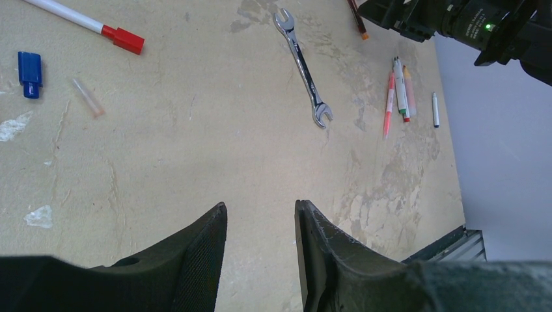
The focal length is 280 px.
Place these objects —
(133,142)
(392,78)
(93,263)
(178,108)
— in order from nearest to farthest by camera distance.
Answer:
(93,263) → (133,142) → (178,108) → (392,78)

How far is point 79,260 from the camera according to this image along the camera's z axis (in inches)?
8.71

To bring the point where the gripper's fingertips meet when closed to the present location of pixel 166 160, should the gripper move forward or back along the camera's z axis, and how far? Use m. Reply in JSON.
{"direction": "forward", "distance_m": 0.123}

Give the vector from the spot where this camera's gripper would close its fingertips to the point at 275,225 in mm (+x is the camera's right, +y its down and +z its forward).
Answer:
(2, 57, 191)

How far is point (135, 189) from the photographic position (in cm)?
25.2

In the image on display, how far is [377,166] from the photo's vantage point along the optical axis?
47.8cm

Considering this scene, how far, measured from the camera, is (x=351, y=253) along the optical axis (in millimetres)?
79

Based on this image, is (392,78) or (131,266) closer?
(131,266)

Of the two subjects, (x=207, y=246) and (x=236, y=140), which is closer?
(x=207, y=246)

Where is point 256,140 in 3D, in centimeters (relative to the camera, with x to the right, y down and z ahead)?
(-2.9, -2.2, 33.7)

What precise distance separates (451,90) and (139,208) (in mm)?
769

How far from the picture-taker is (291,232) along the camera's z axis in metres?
0.351

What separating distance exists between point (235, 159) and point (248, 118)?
0.174ft

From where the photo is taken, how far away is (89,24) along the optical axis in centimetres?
23.8

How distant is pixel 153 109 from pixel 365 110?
1.116ft

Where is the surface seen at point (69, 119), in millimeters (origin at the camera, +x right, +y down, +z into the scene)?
(-174, -32, 228)

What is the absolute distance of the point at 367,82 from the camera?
1.608 ft

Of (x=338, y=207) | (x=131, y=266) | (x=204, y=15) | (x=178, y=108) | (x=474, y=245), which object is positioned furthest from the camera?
(x=474, y=245)

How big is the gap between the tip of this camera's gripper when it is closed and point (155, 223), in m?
0.159

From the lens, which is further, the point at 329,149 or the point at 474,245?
the point at 474,245

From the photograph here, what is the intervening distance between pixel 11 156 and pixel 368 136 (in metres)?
0.441

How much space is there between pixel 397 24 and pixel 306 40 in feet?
0.420

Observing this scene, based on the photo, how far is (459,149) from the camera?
27.96 inches

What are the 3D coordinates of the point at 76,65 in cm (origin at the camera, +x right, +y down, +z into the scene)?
(-17.4, -7.9, 23.5)

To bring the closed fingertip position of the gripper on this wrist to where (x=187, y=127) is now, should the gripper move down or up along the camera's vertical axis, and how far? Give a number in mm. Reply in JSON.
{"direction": "up", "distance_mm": 57}

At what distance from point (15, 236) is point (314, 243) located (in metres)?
0.233

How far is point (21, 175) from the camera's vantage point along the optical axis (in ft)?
0.678
